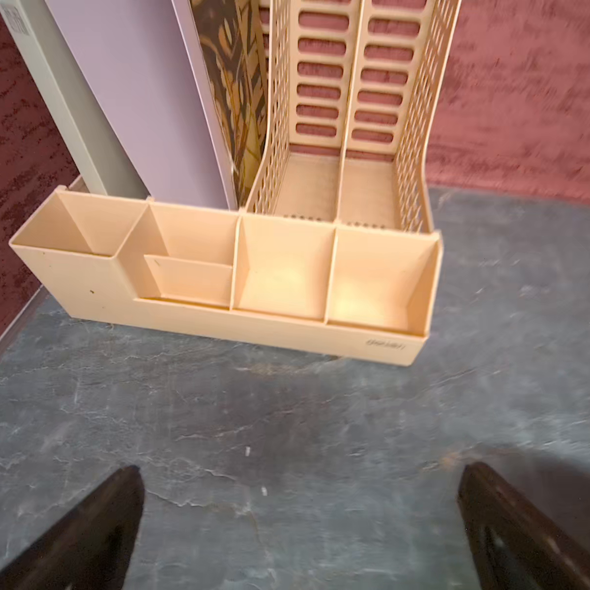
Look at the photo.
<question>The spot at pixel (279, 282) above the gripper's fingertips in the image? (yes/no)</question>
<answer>yes</answer>
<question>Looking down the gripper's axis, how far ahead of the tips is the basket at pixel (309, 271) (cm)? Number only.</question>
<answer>21.9</answer>
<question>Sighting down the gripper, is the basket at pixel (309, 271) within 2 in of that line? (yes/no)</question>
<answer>yes</answer>
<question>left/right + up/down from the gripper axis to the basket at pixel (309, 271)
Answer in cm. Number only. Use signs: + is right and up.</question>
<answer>0.8, -3.4</answer>
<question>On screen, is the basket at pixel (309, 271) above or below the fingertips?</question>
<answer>above</answer>
